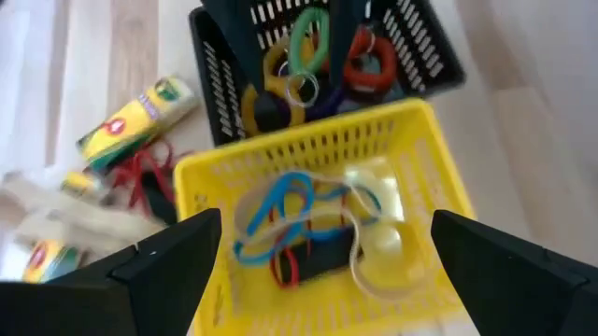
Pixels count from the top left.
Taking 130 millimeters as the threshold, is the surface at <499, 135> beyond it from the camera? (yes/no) Yes
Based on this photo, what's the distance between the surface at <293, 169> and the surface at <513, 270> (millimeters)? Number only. 152
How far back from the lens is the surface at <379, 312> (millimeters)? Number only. 161
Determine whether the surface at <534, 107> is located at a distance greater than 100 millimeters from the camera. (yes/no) Yes
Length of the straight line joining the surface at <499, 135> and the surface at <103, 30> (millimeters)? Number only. 356
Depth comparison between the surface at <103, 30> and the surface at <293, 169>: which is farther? surface at <103, 30>
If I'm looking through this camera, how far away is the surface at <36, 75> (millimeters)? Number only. 279
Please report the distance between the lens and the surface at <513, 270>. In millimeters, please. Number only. 71
